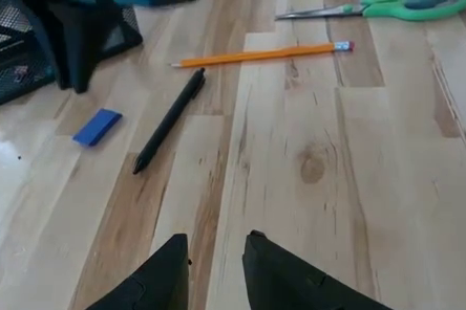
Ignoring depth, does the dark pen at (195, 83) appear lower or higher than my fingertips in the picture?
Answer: Higher.
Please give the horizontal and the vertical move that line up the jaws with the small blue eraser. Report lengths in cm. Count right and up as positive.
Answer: -9.9, +0.1
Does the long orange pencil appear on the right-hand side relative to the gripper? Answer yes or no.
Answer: Yes.
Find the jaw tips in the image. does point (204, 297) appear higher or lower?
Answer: Lower.
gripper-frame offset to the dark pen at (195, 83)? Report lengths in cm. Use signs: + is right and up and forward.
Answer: -0.6, +4.2, +24.9
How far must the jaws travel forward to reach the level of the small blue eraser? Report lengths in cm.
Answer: 21.2
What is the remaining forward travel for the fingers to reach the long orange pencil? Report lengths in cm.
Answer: 27.0
